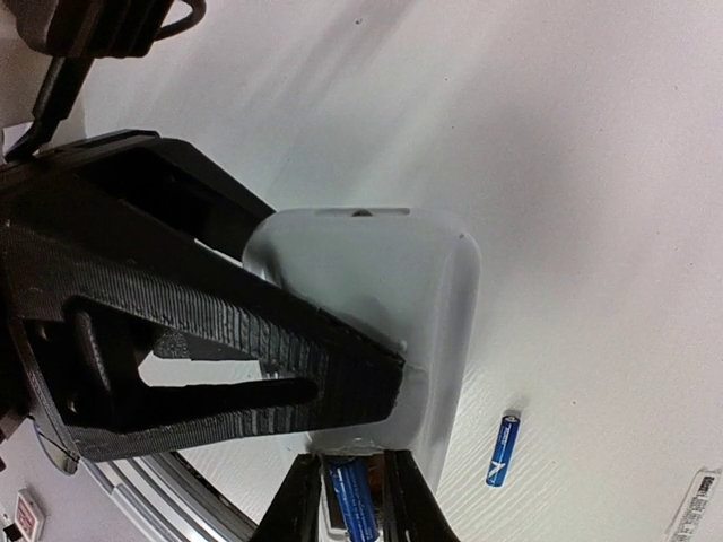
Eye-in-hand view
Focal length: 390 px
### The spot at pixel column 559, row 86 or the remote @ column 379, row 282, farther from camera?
The spot at pixel column 559, row 86

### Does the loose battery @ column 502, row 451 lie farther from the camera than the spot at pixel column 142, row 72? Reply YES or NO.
NO

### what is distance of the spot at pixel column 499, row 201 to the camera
0.19 m

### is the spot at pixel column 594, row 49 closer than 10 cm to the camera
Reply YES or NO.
NO

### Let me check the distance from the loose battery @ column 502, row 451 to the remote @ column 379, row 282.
0.17 m

